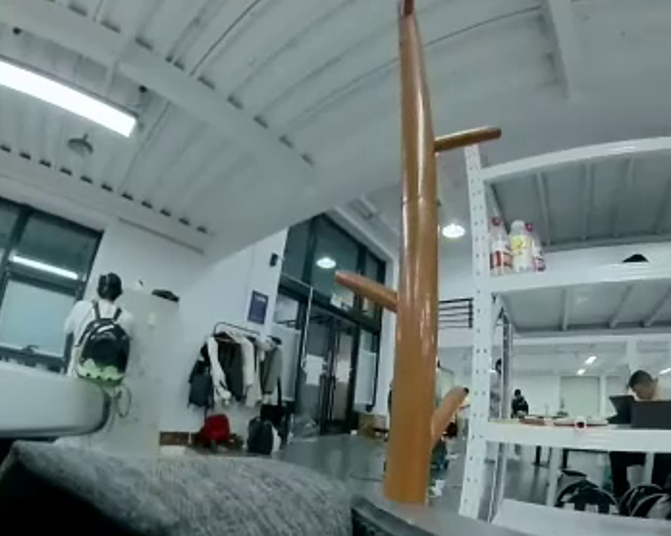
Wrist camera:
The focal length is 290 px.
Depth reading at the point at column 211, row 186? In m, please. Tell me briefly.
=> 2.78m or so.
Along the viewing direction, how far away is the point at column 367, row 288? In m, please. Tell me briefly.
=> That's 0.25m.
How far into the scene is the point at column 321, row 166, counting from the camera? In m, please. Tell me briefly.
=> Approximately 2.47m.
Estimate how far from the lens the point at column 407, row 276 is. In m, please. Tell me briefly.
=> The camera is 0.22m from the point at column 407, row 276.
